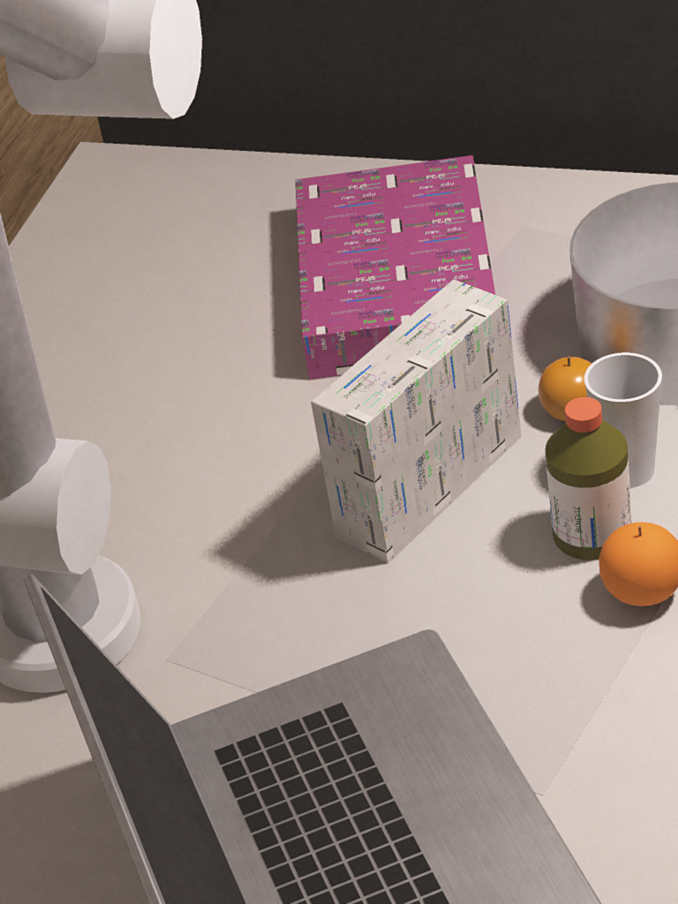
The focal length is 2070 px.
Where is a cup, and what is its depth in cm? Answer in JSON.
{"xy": [629, 405], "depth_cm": 177.2}
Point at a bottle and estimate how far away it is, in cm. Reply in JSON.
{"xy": [587, 480], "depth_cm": 172.4}
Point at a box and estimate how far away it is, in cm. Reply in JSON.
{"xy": [382, 252], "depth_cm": 207.5}
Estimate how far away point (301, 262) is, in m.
2.081
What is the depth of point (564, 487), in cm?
173.9
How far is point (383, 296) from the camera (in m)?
2.020
